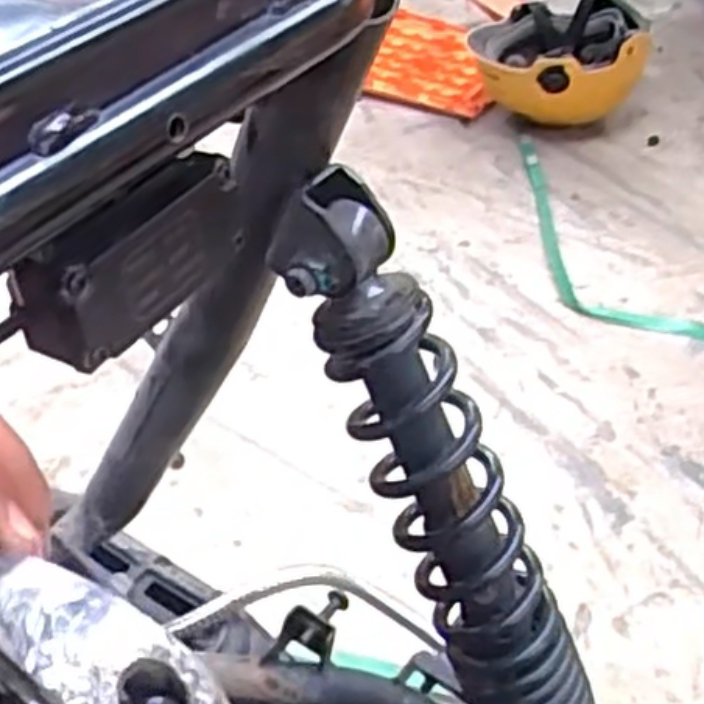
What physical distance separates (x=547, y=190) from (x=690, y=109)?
1.129 ft

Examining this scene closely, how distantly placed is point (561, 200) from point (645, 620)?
0.656 m

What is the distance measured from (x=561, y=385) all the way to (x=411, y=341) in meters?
0.772

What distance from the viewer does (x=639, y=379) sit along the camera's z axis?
3.582 ft

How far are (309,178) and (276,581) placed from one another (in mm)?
333

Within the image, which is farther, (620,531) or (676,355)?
(676,355)

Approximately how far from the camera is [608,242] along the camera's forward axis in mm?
1287

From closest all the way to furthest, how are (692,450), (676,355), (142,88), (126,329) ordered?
(142,88) → (126,329) → (692,450) → (676,355)

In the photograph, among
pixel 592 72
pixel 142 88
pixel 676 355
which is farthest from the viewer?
pixel 592 72

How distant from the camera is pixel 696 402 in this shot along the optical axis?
3.460ft

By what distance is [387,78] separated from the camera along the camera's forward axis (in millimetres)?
1598

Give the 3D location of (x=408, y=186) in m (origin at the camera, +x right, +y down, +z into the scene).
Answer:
(0.079, -0.231, 1.398)

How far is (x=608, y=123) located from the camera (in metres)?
1.510

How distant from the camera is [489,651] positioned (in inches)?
15.58

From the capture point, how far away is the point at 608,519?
93.9cm

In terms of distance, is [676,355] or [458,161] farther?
[458,161]

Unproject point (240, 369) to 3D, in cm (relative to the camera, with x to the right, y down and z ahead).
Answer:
(-11.9, 1.9, 107.9)

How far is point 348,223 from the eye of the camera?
339 mm

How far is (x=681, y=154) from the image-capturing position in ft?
4.792

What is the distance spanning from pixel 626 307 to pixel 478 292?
0.570ft

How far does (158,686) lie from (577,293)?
106.9 centimetres

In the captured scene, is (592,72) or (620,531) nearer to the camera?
(620,531)

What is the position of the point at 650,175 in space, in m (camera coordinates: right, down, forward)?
(0.419, -0.248, 1.414)
